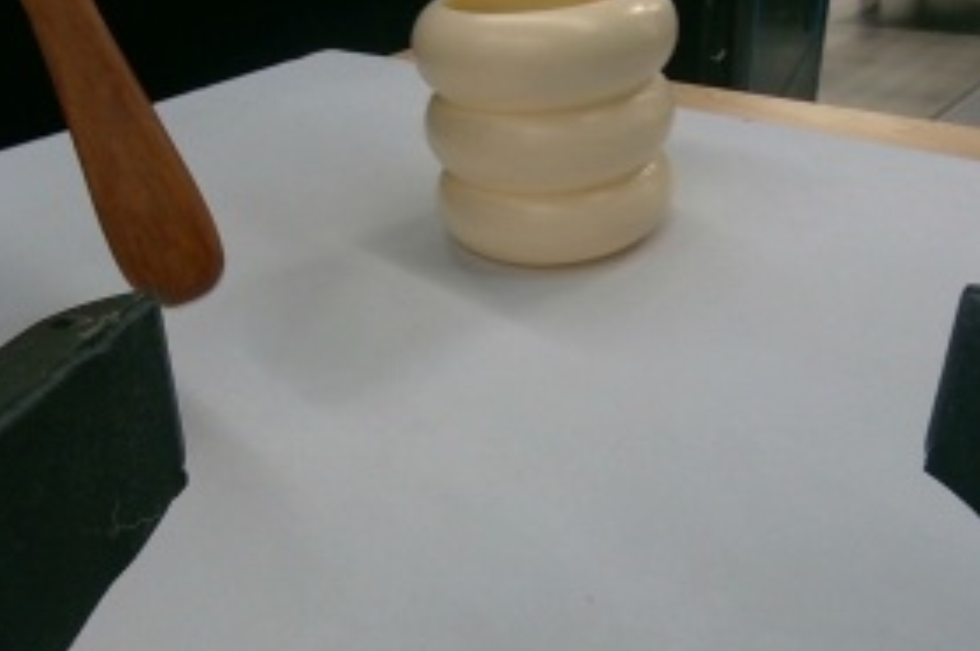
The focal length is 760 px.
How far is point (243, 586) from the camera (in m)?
0.196
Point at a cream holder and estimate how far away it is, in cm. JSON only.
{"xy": [544, 43], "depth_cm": 26.2}
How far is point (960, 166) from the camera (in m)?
0.359
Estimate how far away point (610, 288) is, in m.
0.298
